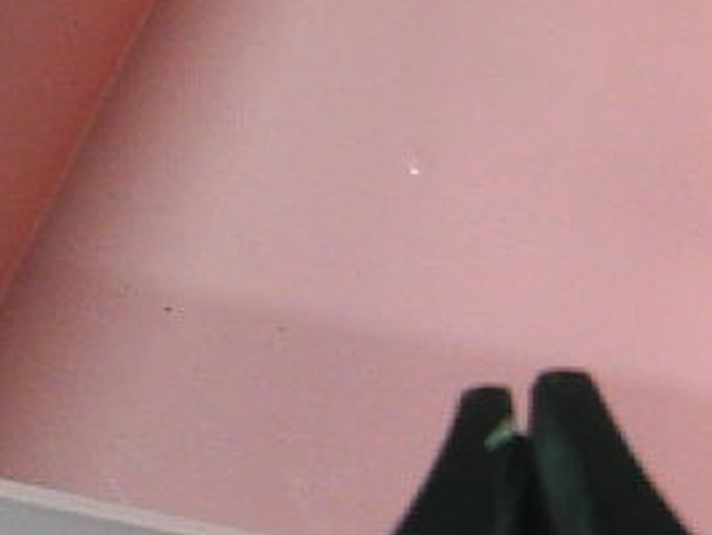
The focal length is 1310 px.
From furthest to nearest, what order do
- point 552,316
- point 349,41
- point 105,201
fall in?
point 349,41
point 105,201
point 552,316

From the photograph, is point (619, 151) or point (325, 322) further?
point (619, 151)

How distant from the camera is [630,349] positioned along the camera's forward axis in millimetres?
388

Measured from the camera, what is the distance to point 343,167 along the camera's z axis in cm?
42.7

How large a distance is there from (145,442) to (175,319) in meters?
0.04

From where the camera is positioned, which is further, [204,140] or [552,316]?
[204,140]

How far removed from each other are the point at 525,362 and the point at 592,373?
20 millimetres

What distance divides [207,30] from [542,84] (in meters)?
0.12

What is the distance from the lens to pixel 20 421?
38.9cm

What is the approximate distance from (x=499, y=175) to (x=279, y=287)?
7.9 cm

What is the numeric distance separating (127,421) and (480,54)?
0.17 m

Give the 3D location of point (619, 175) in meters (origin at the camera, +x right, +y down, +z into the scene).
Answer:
(0.085, -0.029, 0.420)

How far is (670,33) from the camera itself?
44.9 cm

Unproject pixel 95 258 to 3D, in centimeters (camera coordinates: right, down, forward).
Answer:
(-7.8, -0.4, 41.4)

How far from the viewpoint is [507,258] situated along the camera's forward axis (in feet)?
1.33

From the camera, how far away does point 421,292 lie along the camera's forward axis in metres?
0.40

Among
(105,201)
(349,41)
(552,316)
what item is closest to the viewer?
(552,316)

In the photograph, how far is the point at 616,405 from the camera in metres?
0.38

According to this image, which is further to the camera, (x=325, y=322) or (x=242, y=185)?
(x=242, y=185)

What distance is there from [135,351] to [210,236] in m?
0.04

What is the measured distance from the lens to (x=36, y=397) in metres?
0.39

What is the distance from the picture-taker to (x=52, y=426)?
387 millimetres

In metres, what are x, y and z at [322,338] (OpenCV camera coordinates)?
(-0.009, 0.021, 0.396)
